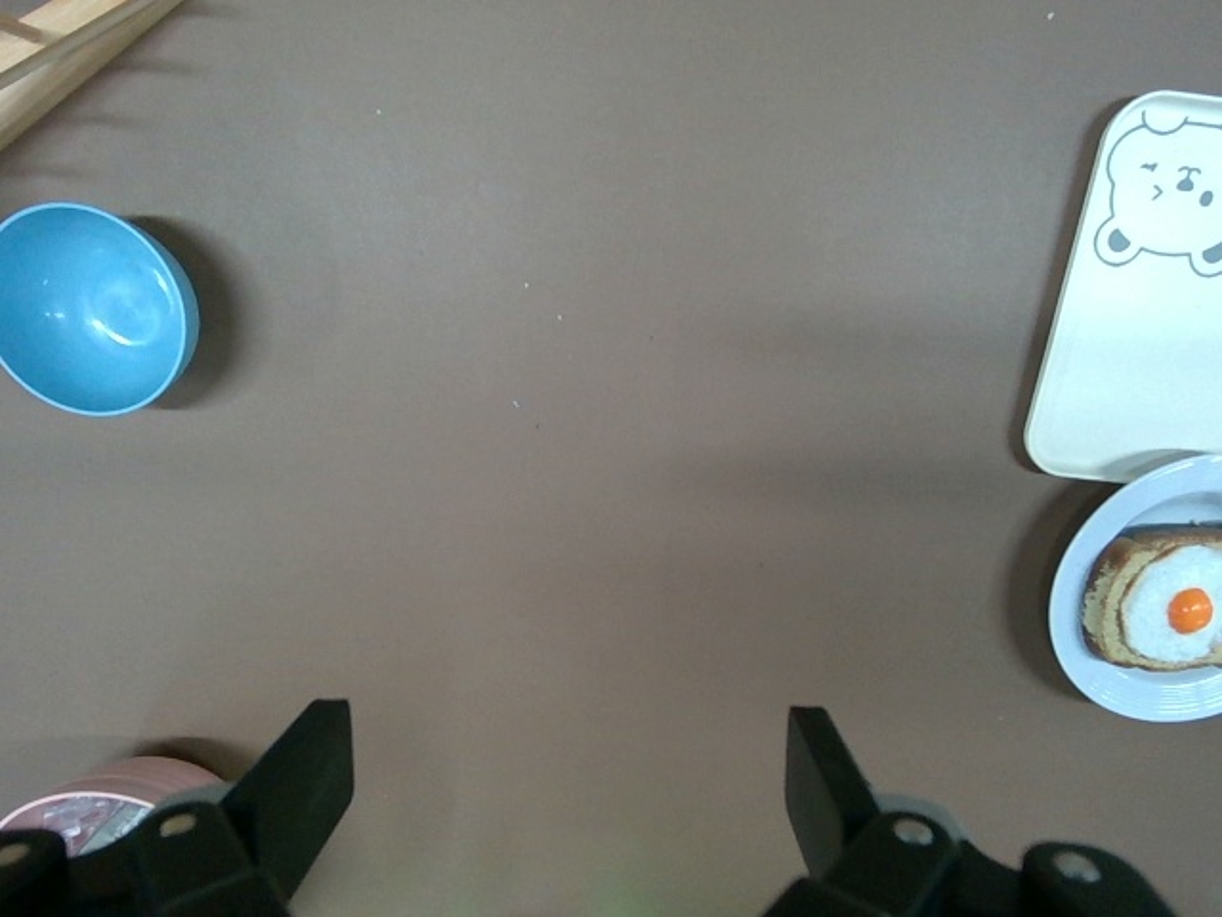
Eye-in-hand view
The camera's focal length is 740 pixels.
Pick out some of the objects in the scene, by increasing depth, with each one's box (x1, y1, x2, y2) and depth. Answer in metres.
- blue bowl: [0, 203, 199, 416], 0.514 m
- white plate: [1050, 455, 1222, 722], 0.541 m
- white bear tray: [1025, 92, 1222, 483], 0.546 m
- pink cup: [0, 757, 220, 856], 0.559 m

